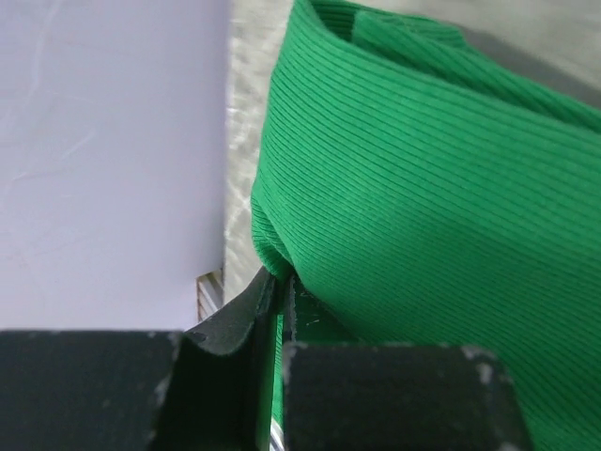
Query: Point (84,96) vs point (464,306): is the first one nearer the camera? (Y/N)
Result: N
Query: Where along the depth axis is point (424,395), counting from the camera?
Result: About 0.031 meters
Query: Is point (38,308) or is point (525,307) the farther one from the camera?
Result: Point (38,308)
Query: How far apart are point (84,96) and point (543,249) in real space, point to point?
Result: About 0.249 meters
